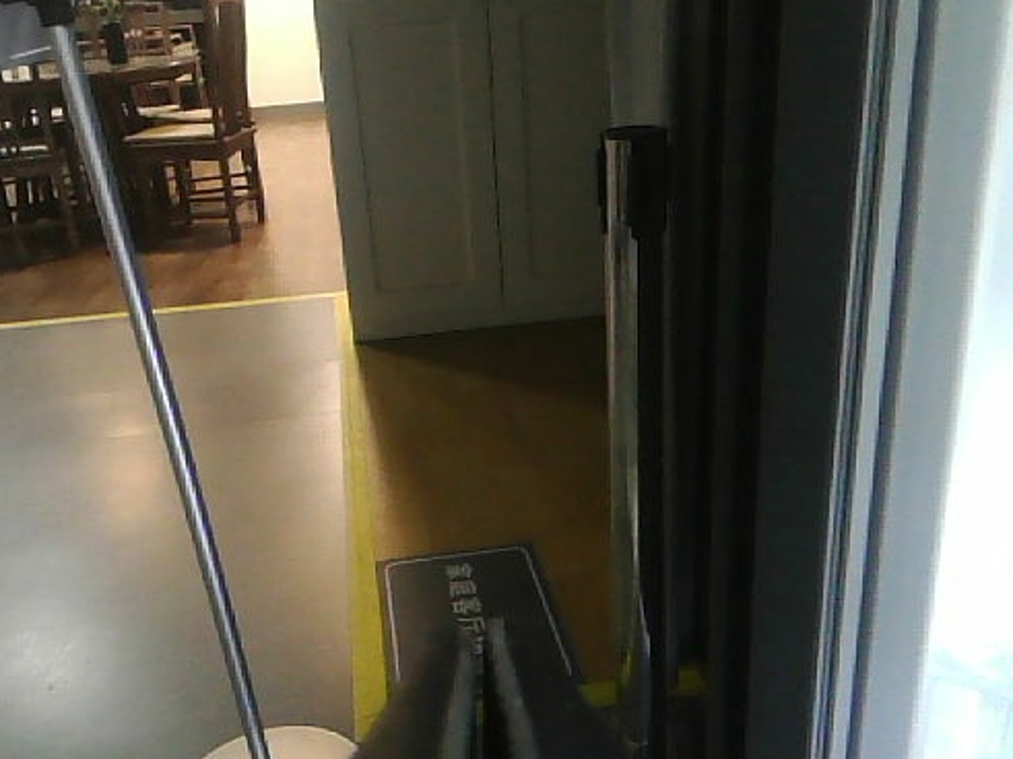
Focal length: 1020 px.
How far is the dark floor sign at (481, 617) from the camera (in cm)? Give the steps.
Real span ~ 28.9 cm
Opposite edges: (386, 625), (554, 612)
Span in pixels = sqrt((554 - 386)**2 + (625 - 612)**2) = 169 px
Depth = focal length * real span / span in pixels = 1020 * 28.9 / 169 = 174.4 cm
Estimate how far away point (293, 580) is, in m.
1.896
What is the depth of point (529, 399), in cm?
260.0
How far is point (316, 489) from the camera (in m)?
2.235
